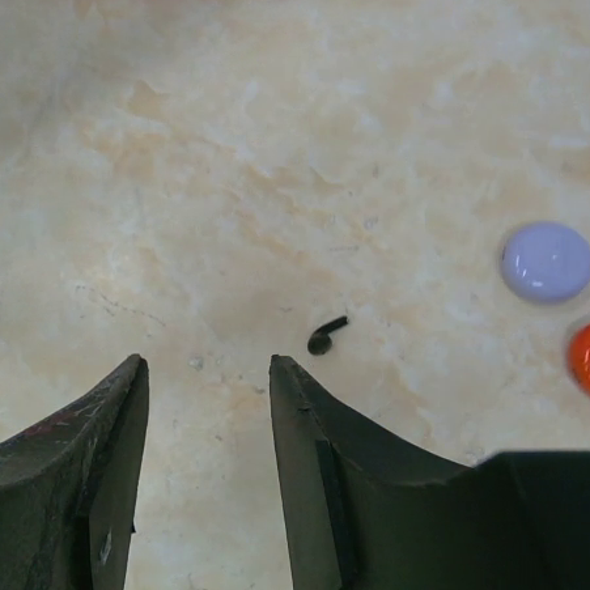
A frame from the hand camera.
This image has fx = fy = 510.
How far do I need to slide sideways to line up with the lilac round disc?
Right 19.2 centimetres
